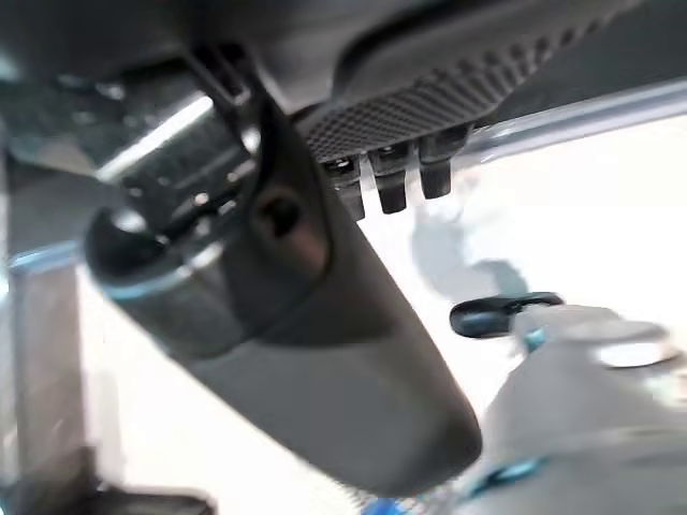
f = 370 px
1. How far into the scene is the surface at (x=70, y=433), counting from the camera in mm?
437 millimeters
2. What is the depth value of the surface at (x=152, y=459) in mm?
452 millimeters
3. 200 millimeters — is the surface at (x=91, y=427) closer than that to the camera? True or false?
false
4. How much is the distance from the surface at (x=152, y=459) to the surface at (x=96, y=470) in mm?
64 millimeters
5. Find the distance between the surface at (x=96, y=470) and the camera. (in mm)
443 millimeters
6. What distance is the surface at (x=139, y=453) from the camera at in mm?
450 millimeters
